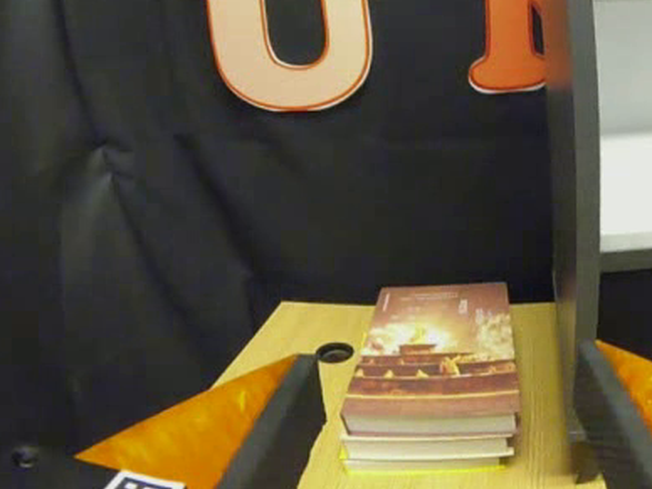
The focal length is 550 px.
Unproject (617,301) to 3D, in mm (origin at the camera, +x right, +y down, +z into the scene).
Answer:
(309, 86, 526)

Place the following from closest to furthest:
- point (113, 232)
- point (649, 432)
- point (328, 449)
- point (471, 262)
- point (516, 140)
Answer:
point (649, 432), point (328, 449), point (516, 140), point (471, 262), point (113, 232)

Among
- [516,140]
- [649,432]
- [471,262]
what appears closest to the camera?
[649,432]

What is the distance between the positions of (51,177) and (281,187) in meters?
0.404

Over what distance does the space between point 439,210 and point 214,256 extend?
463 millimetres

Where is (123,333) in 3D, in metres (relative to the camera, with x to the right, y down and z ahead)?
(-0.380, 0.205, 0.955)

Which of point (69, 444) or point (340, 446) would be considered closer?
point (340, 446)

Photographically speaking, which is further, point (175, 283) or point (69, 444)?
point (175, 283)

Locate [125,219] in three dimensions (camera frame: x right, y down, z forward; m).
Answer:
(-0.374, -0.034, 0.958)

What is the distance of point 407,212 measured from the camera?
32.70 inches

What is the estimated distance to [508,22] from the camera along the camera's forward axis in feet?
2.027

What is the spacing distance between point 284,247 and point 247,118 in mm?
261

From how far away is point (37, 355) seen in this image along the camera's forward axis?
31.99 inches

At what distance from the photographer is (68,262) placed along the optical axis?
2.848 ft

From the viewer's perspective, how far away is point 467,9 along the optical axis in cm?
63.8

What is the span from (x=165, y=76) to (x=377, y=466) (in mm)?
775

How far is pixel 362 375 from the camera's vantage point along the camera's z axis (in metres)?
0.553

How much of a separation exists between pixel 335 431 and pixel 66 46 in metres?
0.813

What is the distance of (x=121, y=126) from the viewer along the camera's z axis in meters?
0.907

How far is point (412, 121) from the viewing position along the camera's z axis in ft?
2.461

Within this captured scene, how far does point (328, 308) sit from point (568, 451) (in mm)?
496

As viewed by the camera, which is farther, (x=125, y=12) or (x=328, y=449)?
(x=125, y=12)

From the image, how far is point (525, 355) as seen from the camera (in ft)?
2.248
